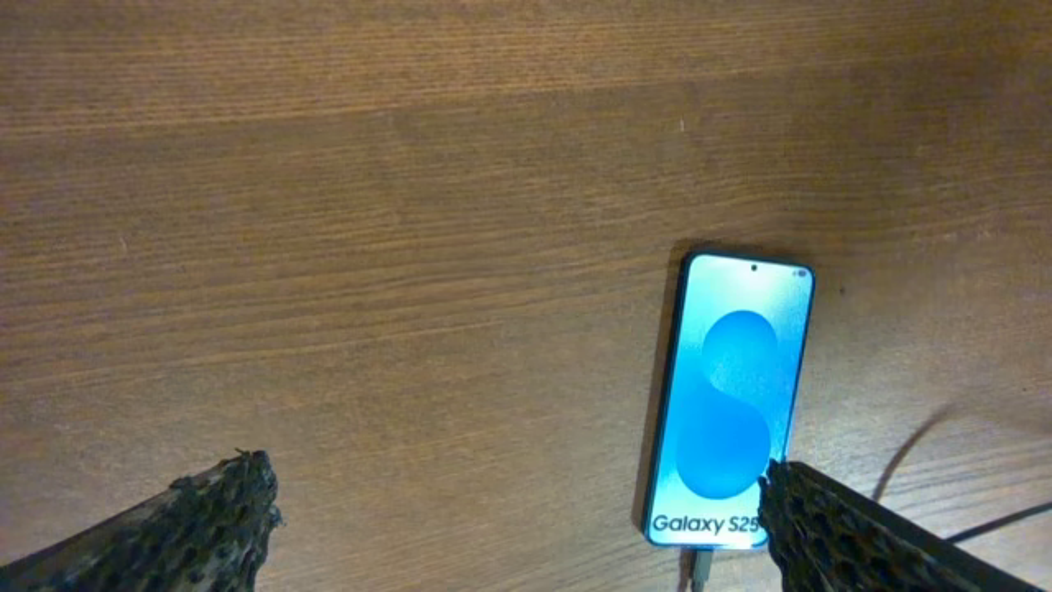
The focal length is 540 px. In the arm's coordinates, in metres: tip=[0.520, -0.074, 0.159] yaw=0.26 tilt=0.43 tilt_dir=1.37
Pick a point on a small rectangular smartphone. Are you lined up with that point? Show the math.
Small rectangular smartphone: pixel (732, 395)
Spot straight below the gripper: (455, 341)
Gap right in the picture ≈ 0.146 m
Gap up in the picture ≈ -0.031 m
Picture right, in the arm's axes = (cos(yaw), sin(yaw)) = (cos(0.26), sin(0.26)) = (0.966, 0.257)
Picture up, in the arm's axes = (-sin(yaw), cos(yaw)) = (-0.257, 0.966)
Move = gap right * picture right + gap up * picture up = 0.146 * (0.966, 0.257) + (-0.031) * (-0.257, 0.966) = (0.149, 0.008) m
Target = tip + move = (0.520, -0.074) + (0.149, 0.008) = (0.669, -0.066) m
Length of the move = sqrt(0.149^2 + 0.008^2) = 0.149 m
Lined up (within 0.02 m)? 0.149 >= 0.02, so no
